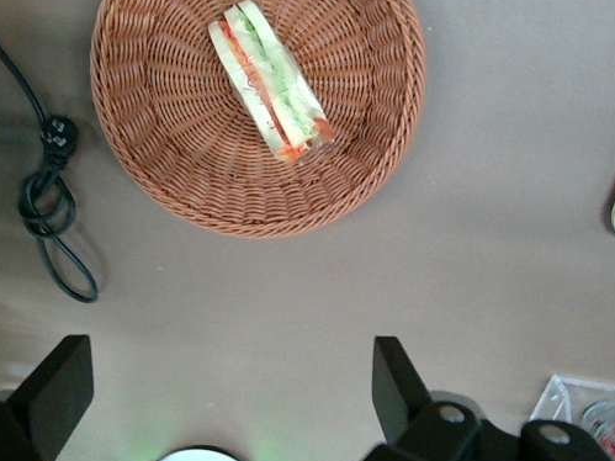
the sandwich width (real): 5.1 cm.
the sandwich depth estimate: 37.1 cm.
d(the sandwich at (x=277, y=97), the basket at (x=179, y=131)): 15.0 cm.
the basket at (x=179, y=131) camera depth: 48.4 cm.
